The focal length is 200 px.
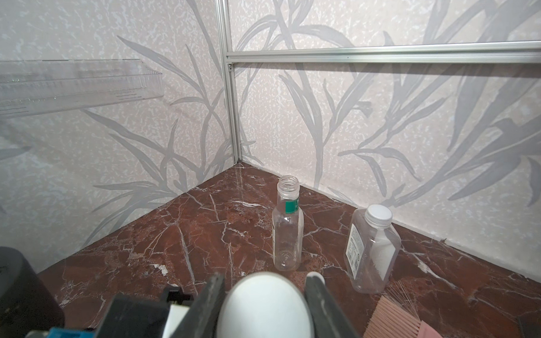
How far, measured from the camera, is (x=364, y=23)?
47.3 cm

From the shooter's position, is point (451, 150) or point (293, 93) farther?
point (293, 93)

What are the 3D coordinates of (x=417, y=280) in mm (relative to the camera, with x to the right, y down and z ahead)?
(302, 216, 419)

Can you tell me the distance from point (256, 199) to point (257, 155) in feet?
0.83

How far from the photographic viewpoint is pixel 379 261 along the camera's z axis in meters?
0.35

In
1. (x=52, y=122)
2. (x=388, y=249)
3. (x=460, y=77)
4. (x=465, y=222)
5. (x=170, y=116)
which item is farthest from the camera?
(x=170, y=116)

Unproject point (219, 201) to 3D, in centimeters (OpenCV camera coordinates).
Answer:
(-16.8, 10.0, 64.4)

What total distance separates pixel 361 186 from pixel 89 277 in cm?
73.7

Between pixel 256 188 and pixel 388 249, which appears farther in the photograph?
pixel 256 188

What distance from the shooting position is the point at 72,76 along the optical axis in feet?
1.44

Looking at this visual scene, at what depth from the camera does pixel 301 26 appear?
1.826 feet

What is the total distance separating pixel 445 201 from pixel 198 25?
846mm

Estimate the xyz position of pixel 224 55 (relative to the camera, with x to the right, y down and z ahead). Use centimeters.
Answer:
(-17.1, -38.6, 72.2)

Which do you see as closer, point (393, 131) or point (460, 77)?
point (460, 77)

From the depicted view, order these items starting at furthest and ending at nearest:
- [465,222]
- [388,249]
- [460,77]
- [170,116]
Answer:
[170,116], [465,222], [460,77], [388,249]

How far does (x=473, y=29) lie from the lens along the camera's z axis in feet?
1.25

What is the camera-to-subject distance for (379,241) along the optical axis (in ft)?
1.10

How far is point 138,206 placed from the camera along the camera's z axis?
2.095 ft

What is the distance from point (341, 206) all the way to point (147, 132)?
640 millimetres

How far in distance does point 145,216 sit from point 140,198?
0.270 feet

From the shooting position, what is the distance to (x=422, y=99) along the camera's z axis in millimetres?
461

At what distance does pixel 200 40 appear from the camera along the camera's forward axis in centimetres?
65.4

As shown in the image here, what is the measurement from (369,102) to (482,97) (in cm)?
20.2
